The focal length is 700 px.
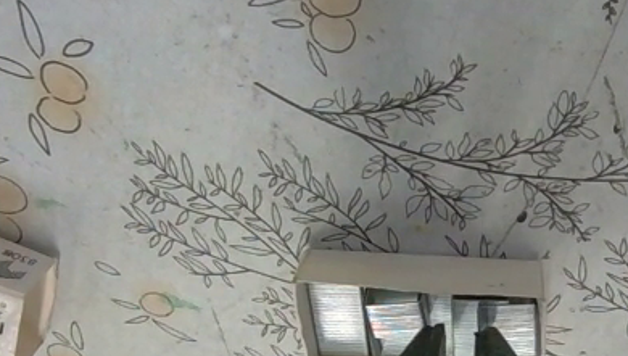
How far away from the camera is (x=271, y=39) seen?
0.14m

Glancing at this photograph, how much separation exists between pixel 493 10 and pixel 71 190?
10.3cm

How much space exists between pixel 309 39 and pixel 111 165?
56 millimetres

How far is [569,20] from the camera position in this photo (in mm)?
126

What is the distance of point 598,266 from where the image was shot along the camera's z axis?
15.0 centimetres

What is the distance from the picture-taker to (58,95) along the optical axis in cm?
16.1

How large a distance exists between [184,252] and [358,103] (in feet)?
0.20

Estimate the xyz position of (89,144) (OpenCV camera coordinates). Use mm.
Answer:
(-47, -7, 165)

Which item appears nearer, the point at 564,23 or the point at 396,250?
the point at 564,23

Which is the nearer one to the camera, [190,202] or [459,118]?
[459,118]

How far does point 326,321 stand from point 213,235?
0.108 feet

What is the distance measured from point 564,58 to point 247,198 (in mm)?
76

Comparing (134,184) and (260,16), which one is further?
(134,184)

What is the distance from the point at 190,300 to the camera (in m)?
0.18

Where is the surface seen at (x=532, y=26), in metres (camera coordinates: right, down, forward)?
(0.041, -0.028, 0.128)

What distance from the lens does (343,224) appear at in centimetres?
16.0

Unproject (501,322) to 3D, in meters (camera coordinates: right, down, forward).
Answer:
(0.043, 0.033, 0.155)

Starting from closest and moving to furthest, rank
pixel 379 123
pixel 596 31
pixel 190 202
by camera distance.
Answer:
pixel 596 31 < pixel 379 123 < pixel 190 202

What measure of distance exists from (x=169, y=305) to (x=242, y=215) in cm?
3.7

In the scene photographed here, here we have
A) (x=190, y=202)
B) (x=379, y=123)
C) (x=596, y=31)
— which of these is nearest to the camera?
(x=596, y=31)

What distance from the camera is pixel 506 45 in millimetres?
131

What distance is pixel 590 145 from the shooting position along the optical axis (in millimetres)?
136

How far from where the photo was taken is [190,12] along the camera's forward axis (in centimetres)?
14.4
